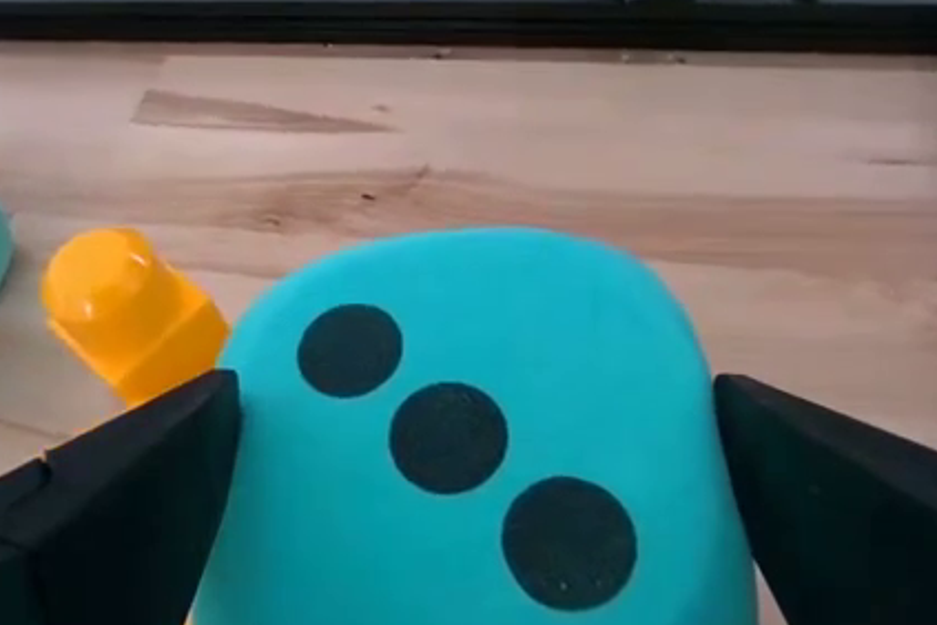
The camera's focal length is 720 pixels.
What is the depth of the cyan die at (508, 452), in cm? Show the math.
True size ≈ 6.5 cm
Endpoints: (240, 452), (721, 452)
Size in the image = 721 - 240 = 481 px
Distance = focal length * true size / size in the image = 720 * 6.5 / 481 = 9.7 cm
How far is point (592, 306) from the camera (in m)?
0.11
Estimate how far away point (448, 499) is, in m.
0.09
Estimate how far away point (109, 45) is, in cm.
30.6
